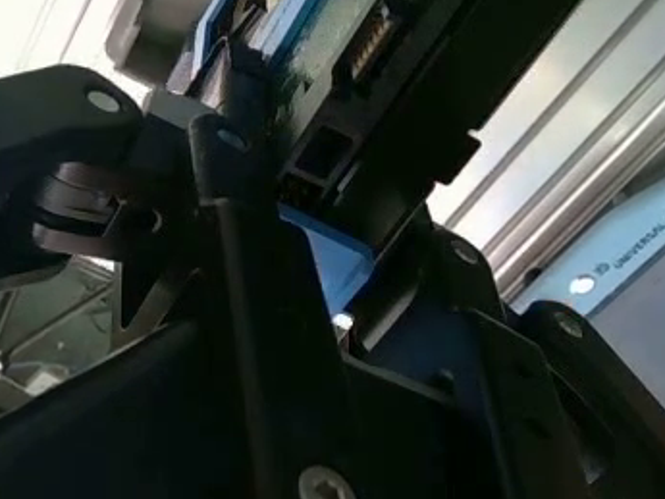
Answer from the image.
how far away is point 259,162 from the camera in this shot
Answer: 11.6 cm
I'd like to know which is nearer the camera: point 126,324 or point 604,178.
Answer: point 126,324
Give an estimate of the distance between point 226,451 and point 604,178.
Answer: 53.4 cm
